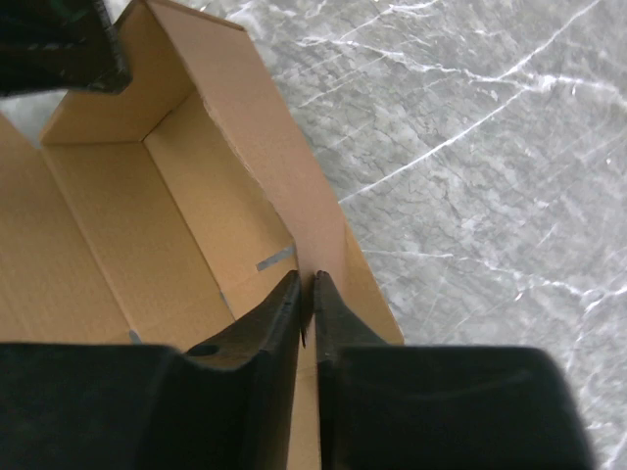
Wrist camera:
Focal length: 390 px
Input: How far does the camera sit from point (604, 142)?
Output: 0.350 metres
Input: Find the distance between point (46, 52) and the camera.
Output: 0.126 metres
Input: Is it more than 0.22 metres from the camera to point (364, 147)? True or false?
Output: True
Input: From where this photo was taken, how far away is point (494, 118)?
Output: 0.313 metres
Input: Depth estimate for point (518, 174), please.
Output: 0.326 metres
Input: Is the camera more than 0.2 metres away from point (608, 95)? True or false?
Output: True
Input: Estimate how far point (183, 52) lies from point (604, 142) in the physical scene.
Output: 0.376 metres
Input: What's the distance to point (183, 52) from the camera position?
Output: 0.140 metres
